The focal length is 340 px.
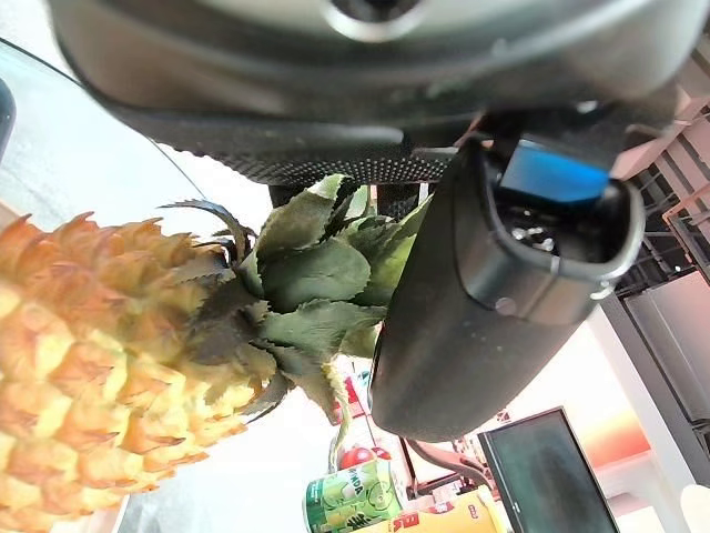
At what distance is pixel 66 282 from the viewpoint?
0.076m

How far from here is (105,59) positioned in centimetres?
4.3

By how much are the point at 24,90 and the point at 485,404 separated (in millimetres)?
355

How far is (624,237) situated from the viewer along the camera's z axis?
2.29 inches

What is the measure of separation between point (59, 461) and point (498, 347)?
0.107 m

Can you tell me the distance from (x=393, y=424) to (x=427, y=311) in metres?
0.037

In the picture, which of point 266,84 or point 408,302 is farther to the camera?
point 408,302

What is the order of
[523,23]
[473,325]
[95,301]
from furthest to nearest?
[95,301]
[473,325]
[523,23]

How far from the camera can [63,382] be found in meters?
0.083

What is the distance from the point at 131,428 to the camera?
0.296 feet

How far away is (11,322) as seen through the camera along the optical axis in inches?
3.03

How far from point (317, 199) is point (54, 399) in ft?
0.268

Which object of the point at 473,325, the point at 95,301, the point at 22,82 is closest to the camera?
the point at 473,325

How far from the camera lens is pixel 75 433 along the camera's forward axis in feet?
0.277

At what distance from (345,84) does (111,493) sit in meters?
0.117

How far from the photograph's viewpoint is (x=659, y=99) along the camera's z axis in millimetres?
52

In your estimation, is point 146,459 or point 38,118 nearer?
point 146,459

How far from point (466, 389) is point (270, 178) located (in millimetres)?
66

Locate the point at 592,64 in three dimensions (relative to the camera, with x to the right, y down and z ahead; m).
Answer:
(0.030, -0.029, 0.044)

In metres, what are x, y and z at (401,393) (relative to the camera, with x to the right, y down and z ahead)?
(0.007, 0.026, 0.078)

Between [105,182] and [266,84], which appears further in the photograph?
[105,182]

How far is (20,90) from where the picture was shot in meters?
0.227

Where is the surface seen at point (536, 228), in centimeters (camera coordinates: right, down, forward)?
(2.8, -0.9, 5.6)
